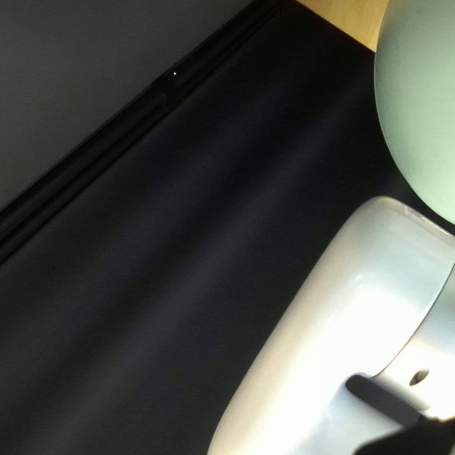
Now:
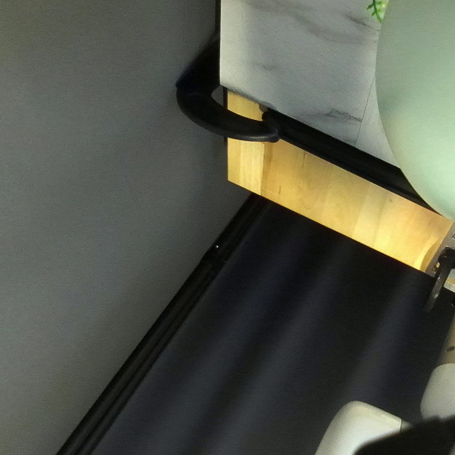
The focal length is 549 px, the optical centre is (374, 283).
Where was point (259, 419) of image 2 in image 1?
[207, 295]
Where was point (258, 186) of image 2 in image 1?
out of view
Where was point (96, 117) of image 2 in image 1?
out of view
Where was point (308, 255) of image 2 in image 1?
[292, 112]
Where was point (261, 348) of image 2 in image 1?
[219, 209]
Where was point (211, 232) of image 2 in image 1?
[169, 44]
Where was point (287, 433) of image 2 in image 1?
[243, 318]
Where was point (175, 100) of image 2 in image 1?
out of view
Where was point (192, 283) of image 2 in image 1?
[135, 111]
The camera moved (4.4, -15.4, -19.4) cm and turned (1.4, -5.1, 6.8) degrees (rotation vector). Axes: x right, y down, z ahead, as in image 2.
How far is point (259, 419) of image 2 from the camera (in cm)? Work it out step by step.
In image 1: (207, 295)
Lens distortion: small
Without the rotation = (207, 295) rotated by (-1.4, 5.1, -6.8) degrees = (262, 324)
Disparity in y = 324 − 419 = -95 px
Pixels from centre = 324 − 283 = 41 px
Depth = (focal length × move down − pixels from centre × move ahead) / disparity = (549 × (-15.4) − 41 × (-19.4)) / (-95) = (-8454.6 − (-795.4)) / (-95) = -7659.2 / (-95) = 80.6 cm
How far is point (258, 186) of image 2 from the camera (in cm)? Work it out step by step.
In image 1: out of view, so can't triangulate
Estimated depth ≈ 70.5 cm
